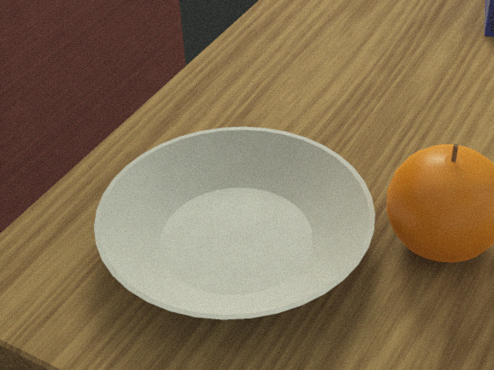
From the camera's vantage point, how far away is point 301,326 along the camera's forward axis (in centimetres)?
44.3

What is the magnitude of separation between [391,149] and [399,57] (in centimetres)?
10.8

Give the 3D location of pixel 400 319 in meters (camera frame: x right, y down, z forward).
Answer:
(0.079, 0.069, 0.444)

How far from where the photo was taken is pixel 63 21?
103.8 cm

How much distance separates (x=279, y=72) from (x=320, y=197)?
149 mm

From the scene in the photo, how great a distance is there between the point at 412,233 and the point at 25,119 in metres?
0.690

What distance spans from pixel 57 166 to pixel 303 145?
66.0 cm

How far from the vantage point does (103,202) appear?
0.485 metres

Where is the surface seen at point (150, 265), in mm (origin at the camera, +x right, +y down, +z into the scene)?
(-53, 44, 468)

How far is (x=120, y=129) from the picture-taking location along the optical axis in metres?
0.577

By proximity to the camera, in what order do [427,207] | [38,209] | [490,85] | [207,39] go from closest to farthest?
1. [427,207]
2. [38,209]
3. [490,85]
4. [207,39]

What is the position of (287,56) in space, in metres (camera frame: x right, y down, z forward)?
(0.030, -0.095, 0.635)

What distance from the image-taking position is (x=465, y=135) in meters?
0.557

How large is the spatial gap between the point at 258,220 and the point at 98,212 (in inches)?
3.59

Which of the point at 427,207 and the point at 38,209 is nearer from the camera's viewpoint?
the point at 427,207

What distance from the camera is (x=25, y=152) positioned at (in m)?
1.052

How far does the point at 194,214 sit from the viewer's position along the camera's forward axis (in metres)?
0.504

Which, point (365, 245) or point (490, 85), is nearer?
point (365, 245)

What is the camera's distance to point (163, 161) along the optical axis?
51.8 centimetres

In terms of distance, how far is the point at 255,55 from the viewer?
638 mm

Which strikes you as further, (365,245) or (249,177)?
(249,177)

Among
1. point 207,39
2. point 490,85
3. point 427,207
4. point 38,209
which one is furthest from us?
point 207,39

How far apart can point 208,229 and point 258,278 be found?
0.158 ft
